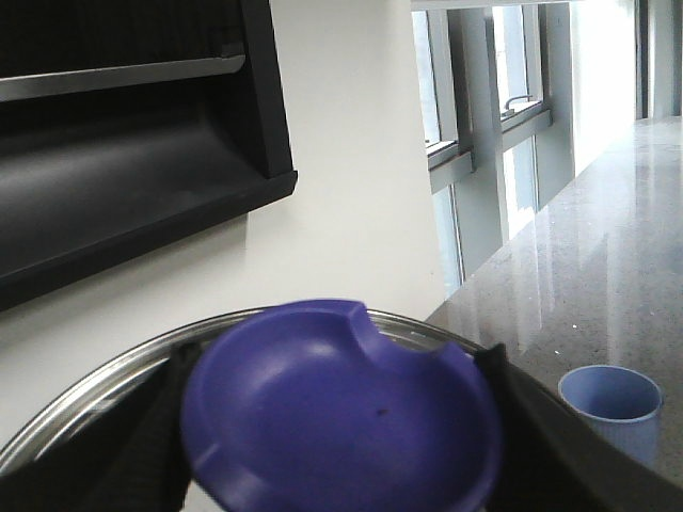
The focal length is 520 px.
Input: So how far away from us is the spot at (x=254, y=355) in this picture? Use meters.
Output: 0.100 m.
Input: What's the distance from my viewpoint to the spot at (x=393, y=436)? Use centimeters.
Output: 9.0 cm.
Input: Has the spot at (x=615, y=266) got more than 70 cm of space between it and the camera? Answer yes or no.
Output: Yes.
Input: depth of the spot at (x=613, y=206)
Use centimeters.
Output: 121.5 cm.
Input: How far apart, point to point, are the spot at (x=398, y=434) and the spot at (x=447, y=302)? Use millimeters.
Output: 818 mm.
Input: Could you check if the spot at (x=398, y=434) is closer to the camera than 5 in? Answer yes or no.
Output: Yes.
